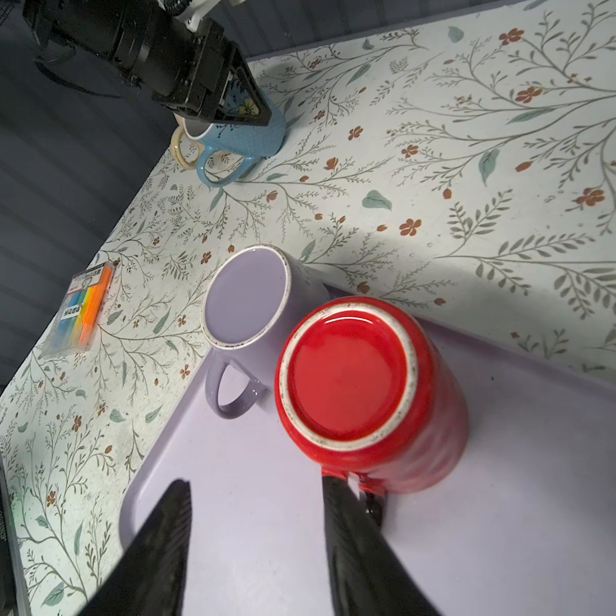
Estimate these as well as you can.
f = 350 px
<question>If a cord tied at the lens exactly reached the blue mug located at (253, 142), would it be too short for the lilac mug located at (264, 291)?</question>
<answer>no</answer>
<question>In a horizontally flipped copy of this photo, which side would the blue mug located at (253, 142) be on compared with the red mug located at (370, 399), right or left?</question>
<answer>right</answer>
<question>If the red mug located at (370, 399) started tipping sideways toward the lilac mug located at (264, 291), which side of the red mug located at (370, 399), right or left as the camera sees it, would need a brace?</question>
<answer>left</answer>
<question>A time-of-flight sensor at the camera times light round trips. Which gives the shorter round trip: the blue mug located at (253, 142) or the lilac mug located at (264, 291)?</question>
<answer>the lilac mug</answer>
